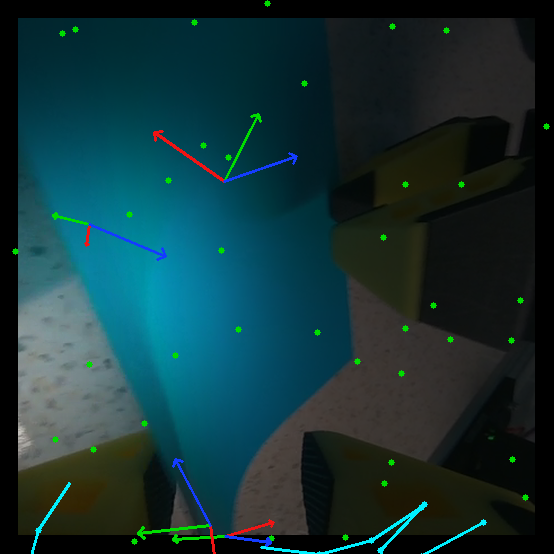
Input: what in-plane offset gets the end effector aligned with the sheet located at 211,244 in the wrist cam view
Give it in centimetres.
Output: Left 1.0 centimetres / up 1.6 centimetres.
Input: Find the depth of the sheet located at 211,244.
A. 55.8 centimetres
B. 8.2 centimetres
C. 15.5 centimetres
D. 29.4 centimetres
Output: C.
